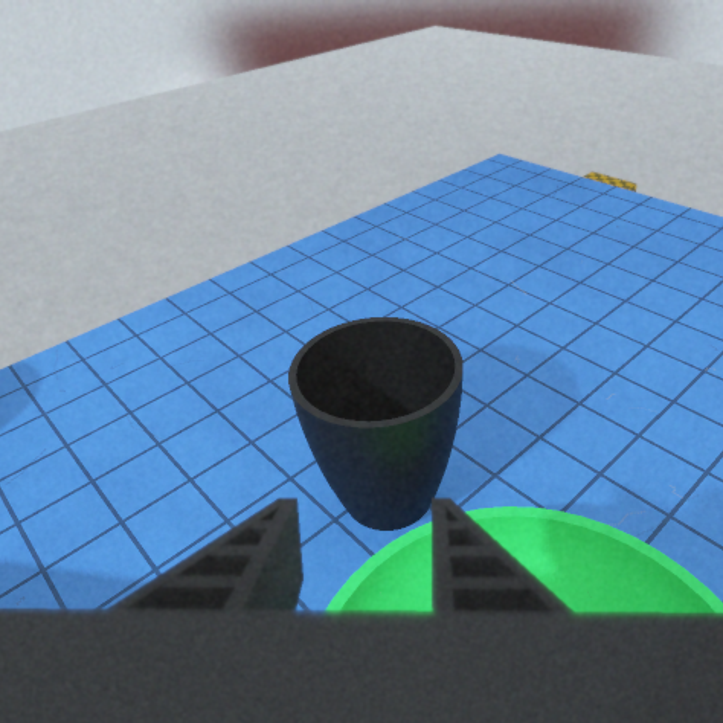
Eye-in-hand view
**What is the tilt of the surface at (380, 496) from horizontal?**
79 degrees

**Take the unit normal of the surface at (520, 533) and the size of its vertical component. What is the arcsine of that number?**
22 degrees

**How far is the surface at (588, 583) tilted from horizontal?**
52 degrees

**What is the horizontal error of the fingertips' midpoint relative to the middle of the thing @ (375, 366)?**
93 millimeters

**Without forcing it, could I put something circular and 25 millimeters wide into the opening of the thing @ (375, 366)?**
yep

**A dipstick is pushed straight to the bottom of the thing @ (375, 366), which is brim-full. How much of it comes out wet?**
62 millimeters

